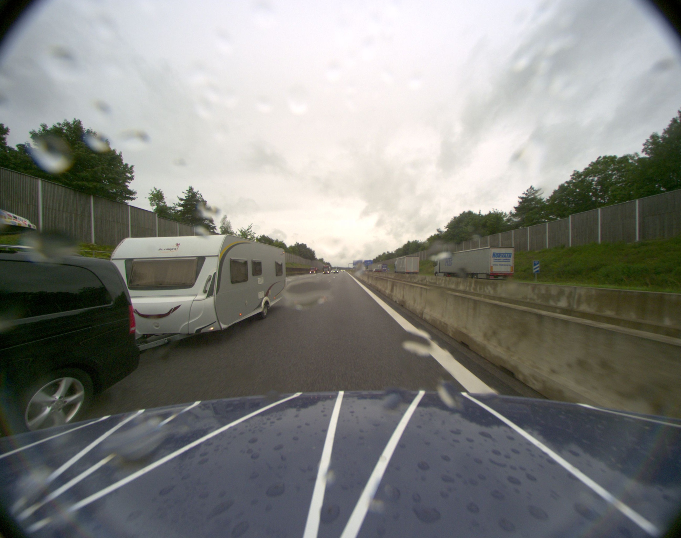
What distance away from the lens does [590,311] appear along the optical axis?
6.18 meters

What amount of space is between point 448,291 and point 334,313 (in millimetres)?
8704

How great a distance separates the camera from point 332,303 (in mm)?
11698

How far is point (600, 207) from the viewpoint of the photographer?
3702 cm

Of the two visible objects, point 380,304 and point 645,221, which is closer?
point 380,304

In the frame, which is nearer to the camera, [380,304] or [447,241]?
[380,304]

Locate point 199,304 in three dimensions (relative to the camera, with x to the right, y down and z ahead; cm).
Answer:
(-287, 66, 482)

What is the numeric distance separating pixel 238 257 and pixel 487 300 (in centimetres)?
1028

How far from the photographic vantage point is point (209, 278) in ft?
16.3

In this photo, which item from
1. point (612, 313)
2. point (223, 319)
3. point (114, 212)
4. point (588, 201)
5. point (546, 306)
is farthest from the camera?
point (588, 201)

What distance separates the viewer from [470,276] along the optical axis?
29671 mm

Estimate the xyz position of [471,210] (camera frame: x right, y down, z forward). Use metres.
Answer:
(38.50, -18.26, 71.00)

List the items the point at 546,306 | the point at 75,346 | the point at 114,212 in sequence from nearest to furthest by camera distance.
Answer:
the point at 75,346
the point at 546,306
the point at 114,212

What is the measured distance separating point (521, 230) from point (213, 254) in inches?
2185

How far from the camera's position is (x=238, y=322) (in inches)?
229

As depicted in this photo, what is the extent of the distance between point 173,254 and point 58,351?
3274 millimetres

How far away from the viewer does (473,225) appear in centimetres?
6303

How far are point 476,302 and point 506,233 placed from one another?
48.6m

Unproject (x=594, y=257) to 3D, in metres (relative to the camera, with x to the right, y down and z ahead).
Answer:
(30.14, -1.65, 28.55)

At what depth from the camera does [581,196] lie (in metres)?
37.0

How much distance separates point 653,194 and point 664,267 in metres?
12.1

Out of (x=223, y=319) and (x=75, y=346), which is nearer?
(x=75, y=346)

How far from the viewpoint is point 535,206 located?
43.9m
